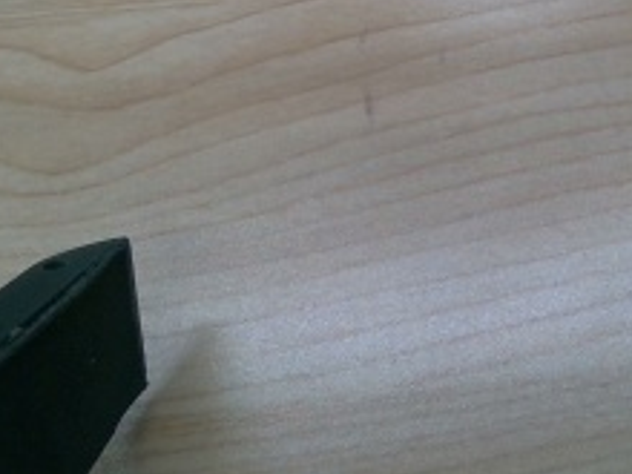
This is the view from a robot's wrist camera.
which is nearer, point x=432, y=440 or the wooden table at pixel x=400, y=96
Point x=432, y=440.
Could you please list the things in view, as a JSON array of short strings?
["wood-grain surface", "gripper finger"]
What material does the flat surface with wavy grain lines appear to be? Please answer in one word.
Wood
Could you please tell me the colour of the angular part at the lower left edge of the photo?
Black
